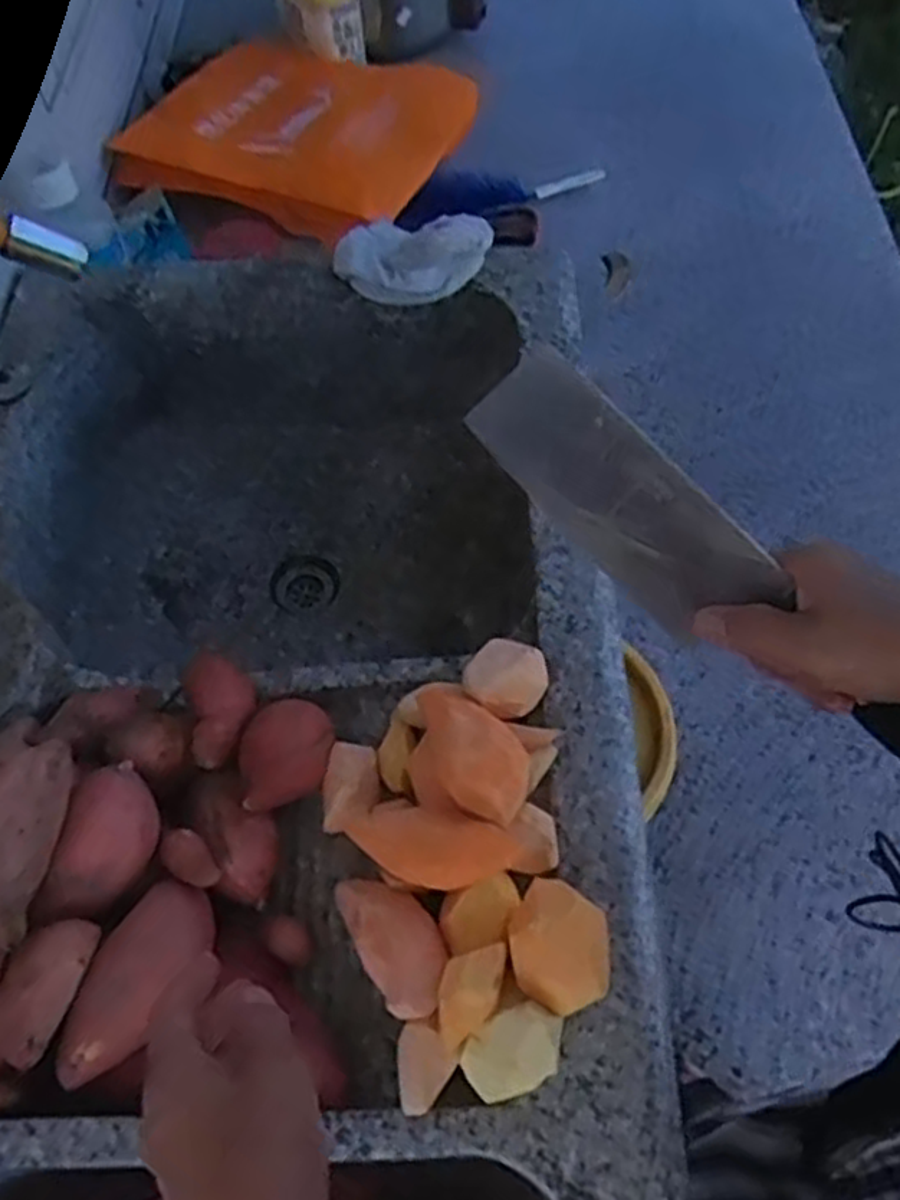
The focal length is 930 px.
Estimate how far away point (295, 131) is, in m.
1.147
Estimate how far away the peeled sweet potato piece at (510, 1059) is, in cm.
51.6
